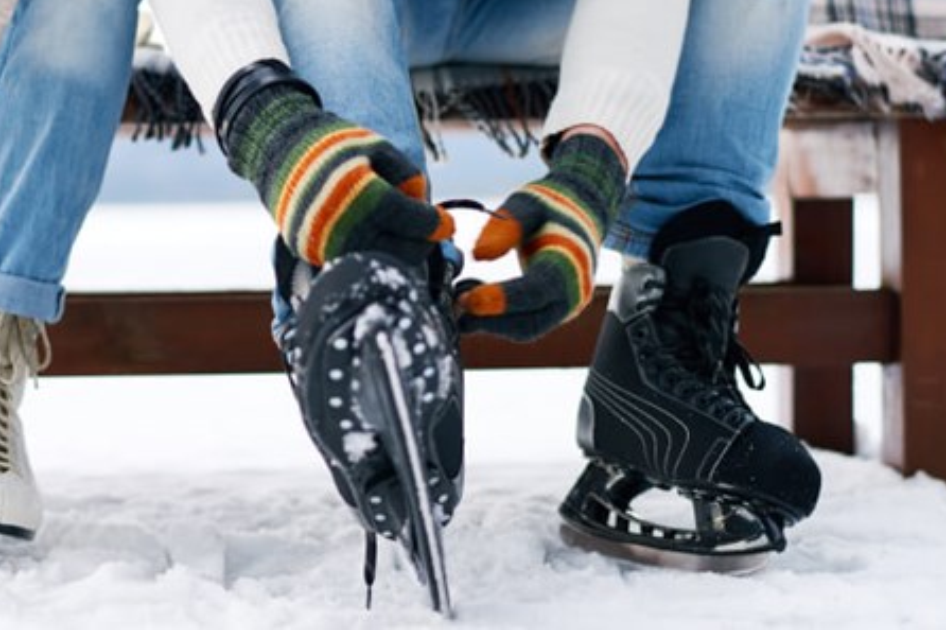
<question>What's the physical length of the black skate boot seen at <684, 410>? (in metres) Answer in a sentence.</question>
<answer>In the real world, the longest dimension of the black skate boot seen at <684, 410> is about 0.30 meters.</answer>
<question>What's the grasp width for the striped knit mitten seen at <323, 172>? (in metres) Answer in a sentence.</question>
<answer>Width-wise, the striped knit mitten seen at <323, 172> comes in at 0.09 meters.</answer>
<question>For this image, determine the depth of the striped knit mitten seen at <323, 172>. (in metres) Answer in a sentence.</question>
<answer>In this image, the depth of the striped knit mitten seen at <323, 172> is roughly 1.50 meters.</answer>
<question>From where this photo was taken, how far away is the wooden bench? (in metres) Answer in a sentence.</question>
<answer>The distance from the camera to the wooden bench is 2.22 meters.</answer>
